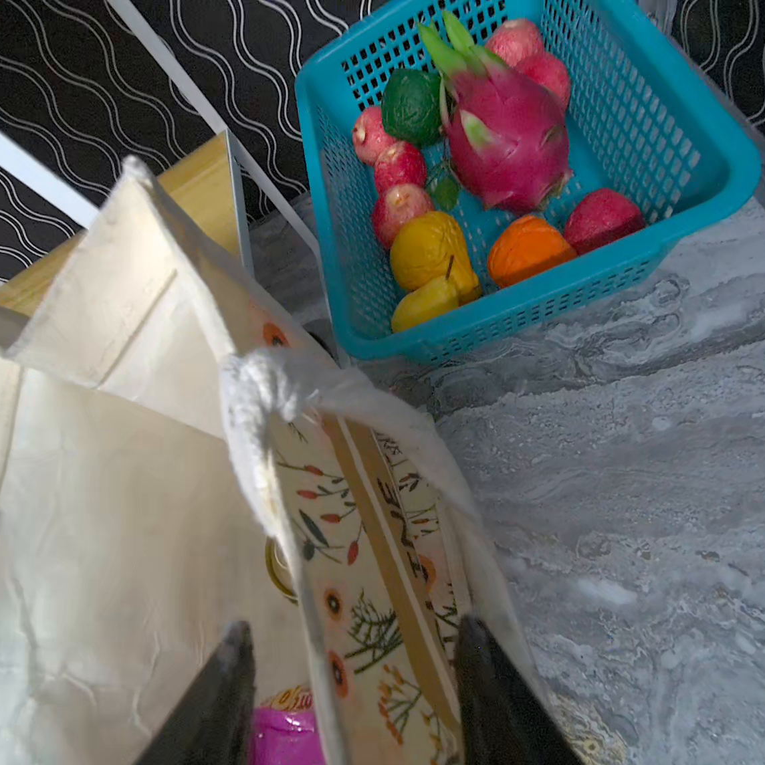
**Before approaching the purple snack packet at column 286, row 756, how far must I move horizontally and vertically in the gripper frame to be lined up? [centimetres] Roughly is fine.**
3 left / 13 down

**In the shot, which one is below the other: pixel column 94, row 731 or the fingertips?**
pixel column 94, row 731

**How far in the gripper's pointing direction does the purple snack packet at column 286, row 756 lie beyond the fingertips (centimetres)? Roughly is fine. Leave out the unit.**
5

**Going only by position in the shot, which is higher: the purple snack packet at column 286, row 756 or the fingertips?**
the fingertips

